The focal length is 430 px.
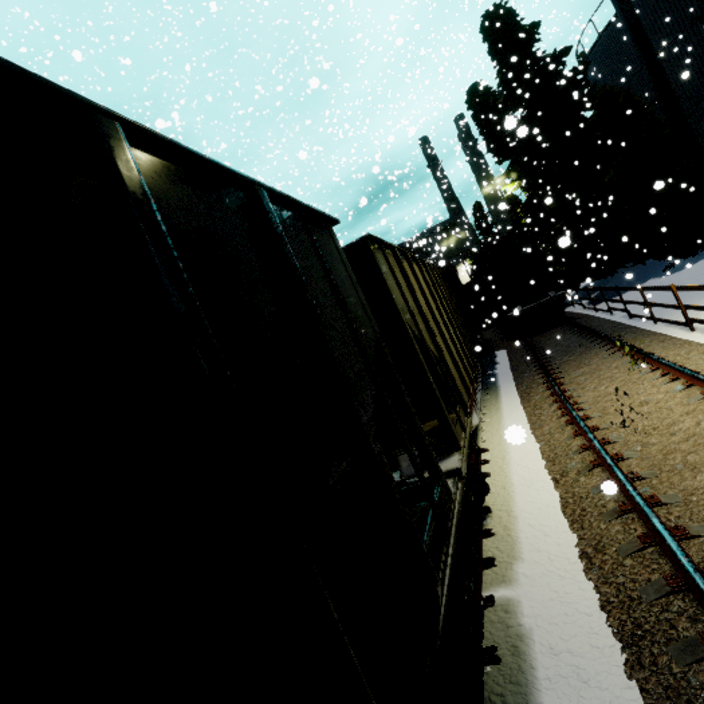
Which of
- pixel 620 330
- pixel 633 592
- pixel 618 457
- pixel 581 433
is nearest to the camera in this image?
pixel 633 592

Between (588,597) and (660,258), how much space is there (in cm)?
2192

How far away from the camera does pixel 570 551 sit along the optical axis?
5.12m

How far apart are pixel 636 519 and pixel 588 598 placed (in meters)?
1.26

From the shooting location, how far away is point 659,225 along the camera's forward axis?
799 inches

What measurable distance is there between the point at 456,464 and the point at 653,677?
2.24 meters

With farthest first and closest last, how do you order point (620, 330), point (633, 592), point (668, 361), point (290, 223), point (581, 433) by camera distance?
point (620, 330) → point (668, 361) → point (581, 433) → point (633, 592) → point (290, 223)

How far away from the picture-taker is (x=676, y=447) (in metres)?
6.20

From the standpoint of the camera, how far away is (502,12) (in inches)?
836

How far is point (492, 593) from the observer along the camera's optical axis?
4.81 meters

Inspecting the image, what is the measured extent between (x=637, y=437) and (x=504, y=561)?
3.37 meters

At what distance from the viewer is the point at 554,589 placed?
15.0 ft

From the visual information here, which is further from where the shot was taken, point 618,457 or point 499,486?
point 499,486

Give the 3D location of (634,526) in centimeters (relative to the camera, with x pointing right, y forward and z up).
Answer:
(317, 494, -195)

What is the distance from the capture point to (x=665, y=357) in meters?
10.0

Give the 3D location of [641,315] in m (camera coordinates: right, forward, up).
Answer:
(10.11, 15.26, 1.30)

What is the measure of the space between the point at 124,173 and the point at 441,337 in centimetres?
667

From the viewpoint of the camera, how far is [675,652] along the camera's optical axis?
3.41 m

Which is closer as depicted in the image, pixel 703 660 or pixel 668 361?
pixel 703 660

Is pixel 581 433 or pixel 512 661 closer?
pixel 512 661

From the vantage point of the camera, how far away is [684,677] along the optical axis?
127 inches

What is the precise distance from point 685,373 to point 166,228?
9609mm

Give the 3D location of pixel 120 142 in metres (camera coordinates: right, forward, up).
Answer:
(-0.87, 1.57, 0.79)
